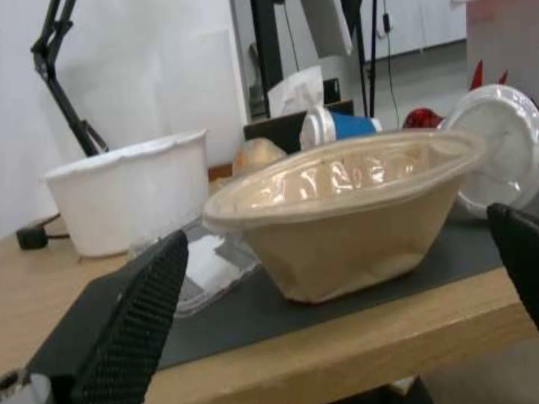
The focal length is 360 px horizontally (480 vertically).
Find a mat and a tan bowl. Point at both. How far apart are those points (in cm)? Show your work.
Mat: at (260, 305), depth ≈ 26.8 cm
Tan bowl: at (342, 224), depth ≈ 21.3 cm
Offset in the image plane ≈ 7.2 cm
Depth offset = 26.8 - 21.3 = 5.5 cm
Straight-line distance = √(offset in the image plane² + depth offset²) = √(7.2² + 5.5²) = 9.1 cm
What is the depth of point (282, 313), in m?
0.252
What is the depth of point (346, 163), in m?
0.317
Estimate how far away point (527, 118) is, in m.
0.278
